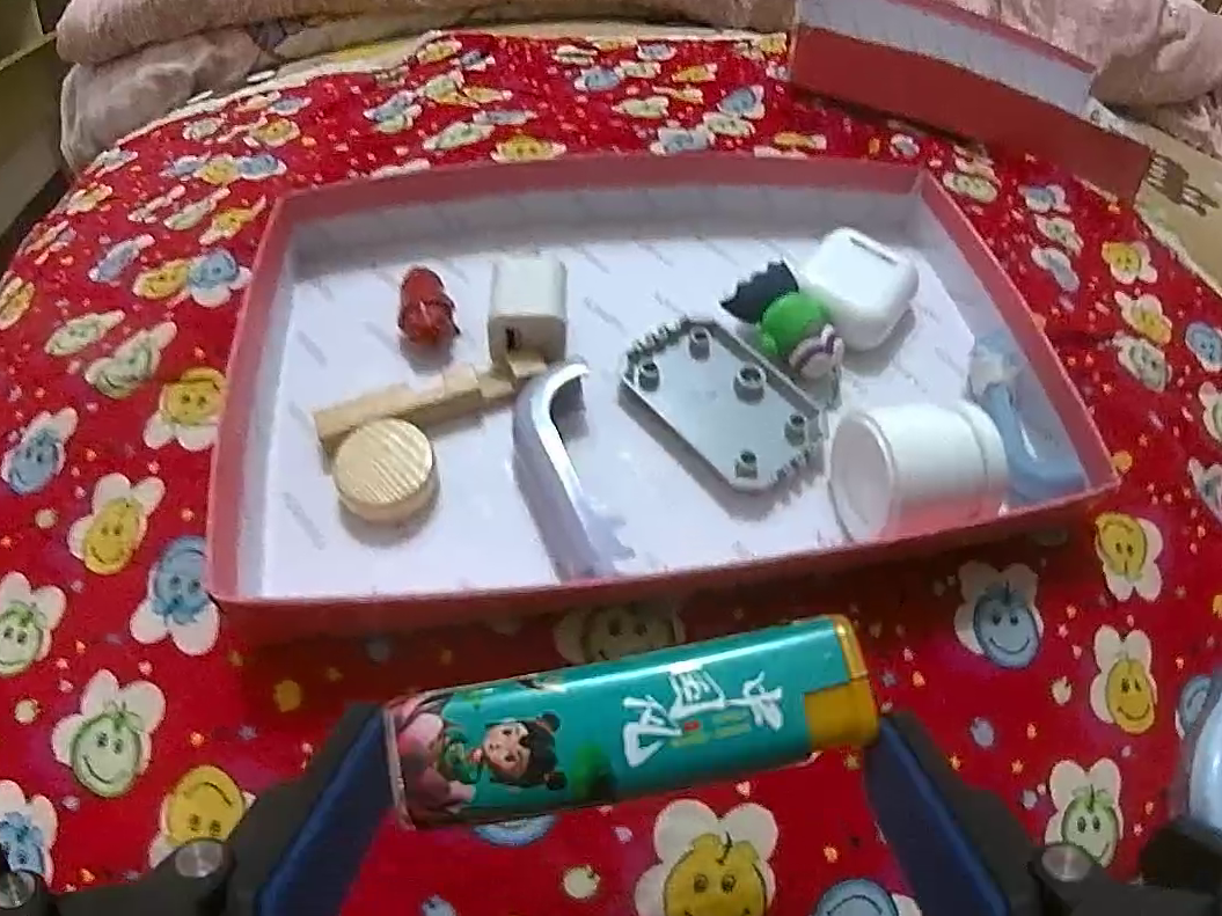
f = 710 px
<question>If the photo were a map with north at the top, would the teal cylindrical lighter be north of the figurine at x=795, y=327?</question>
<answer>no</answer>
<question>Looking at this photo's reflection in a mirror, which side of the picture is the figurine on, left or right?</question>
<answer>left</answer>
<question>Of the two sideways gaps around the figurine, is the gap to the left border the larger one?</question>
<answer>yes</answer>
